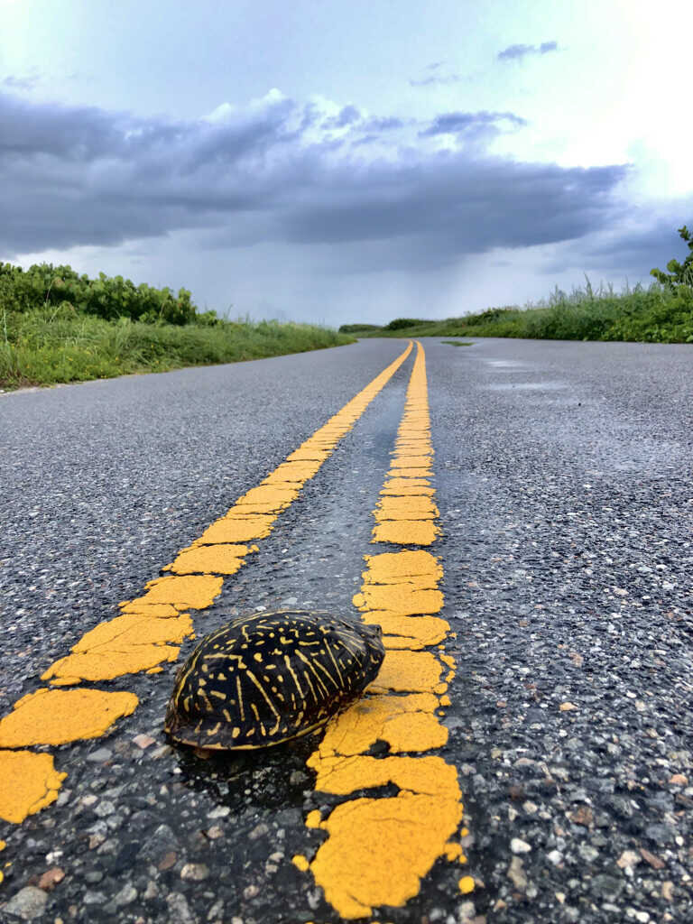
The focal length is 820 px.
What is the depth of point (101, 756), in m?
0.442
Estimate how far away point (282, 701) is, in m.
0.453
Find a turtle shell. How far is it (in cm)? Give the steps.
Pixel: (272, 679)
Opposite edges: (166, 717), (381, 640)
Size in pixels = √((381 − 166)² + (717 − 640)²) = 228 px
True size ≈ 13.0 cm
Distance = focal length × true size / size in pixels = 820 × 13.0 / 228 = 46.8 cm
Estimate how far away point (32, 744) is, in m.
0.451
